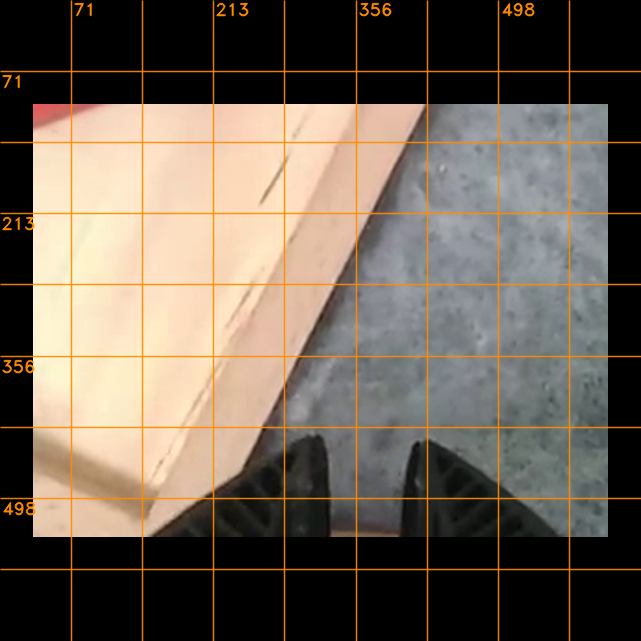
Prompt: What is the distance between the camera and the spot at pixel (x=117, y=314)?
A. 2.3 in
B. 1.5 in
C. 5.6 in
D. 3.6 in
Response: C

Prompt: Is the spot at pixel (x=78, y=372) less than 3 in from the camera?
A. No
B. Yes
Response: A

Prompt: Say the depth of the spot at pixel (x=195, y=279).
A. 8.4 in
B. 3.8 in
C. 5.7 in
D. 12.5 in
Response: C

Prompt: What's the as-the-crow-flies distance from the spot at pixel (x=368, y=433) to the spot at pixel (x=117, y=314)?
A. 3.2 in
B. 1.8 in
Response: B

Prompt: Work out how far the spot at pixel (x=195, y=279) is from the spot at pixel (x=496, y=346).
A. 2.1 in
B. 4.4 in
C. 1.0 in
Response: A

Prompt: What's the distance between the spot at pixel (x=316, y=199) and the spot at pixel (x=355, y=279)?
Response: 0.6 in

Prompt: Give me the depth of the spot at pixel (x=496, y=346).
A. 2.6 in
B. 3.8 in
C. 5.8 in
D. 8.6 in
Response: C

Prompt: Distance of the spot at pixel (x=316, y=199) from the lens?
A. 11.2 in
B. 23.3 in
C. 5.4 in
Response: C

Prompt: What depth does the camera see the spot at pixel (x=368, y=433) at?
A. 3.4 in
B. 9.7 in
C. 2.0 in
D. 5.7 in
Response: D

